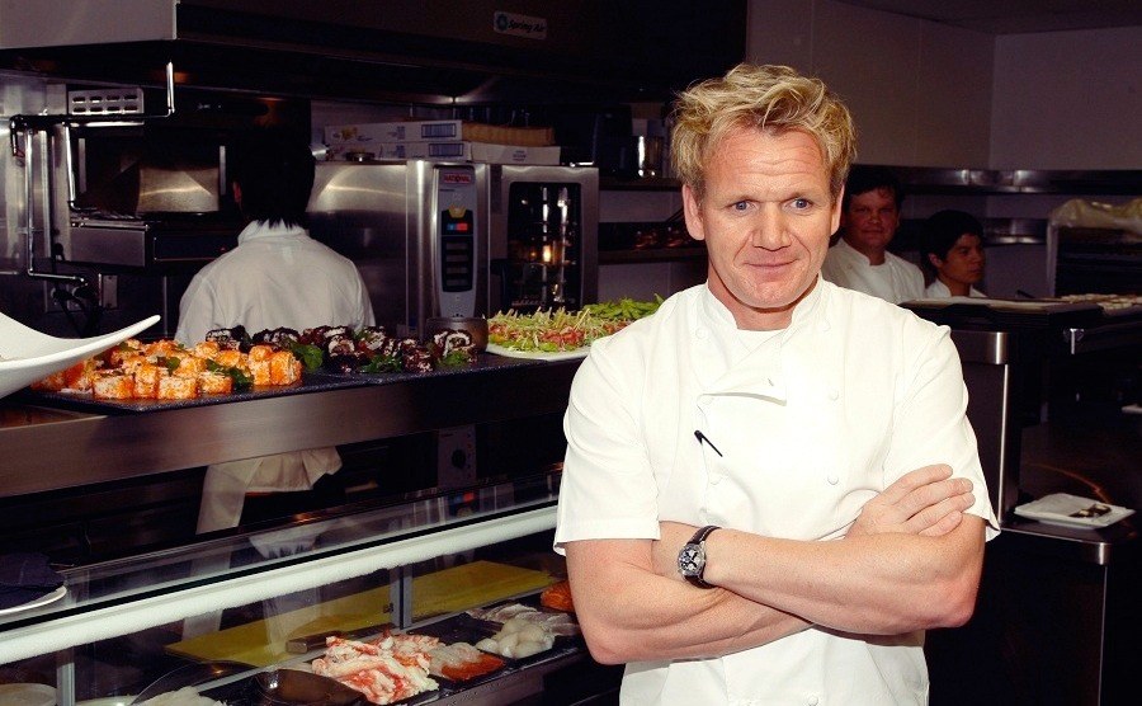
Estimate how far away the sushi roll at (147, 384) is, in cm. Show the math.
Edge pixels: (149, 364), (149, 400)
Physical size: about 6.6 cm
Size in the image = 400 - 364 = 36 px
Focal length: about 1290 px
Distance = focal length * physical size / size in the image = 1290 * 6.6 / 36 = 236.5 cm
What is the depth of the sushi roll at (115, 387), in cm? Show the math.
Edge pixels: (92, 387), (133, 387)
Physical size: about 7.6 cm
Size in the image = 133 - 92 = 41 px
Distance = focal length * physical size / size in the image = 1290 * 7.6 / 41 = 239.1 cm
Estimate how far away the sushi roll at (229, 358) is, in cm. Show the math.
Edge pixels: (214, 358), (248, 359)
Physical size: about 6.8 cm
Size in the image = sqrt((248 - 214)^2 + (359 - 358)^2) = 34 px
Distance = focal length * physical size / size in the image = 1290 * 6.8 / 34 = 258.0 cm
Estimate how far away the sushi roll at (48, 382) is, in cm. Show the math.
Edge pixels: (31, 387), (65, 378)
Physical size: about 6.7 cm
Size in the image = sqrt((65 - 31)^2 + (387 - 378)^2) = 35 px
Distance = focal length * physical size / size in the image = 1290 * 6.7 / 35 = 246.9 cm
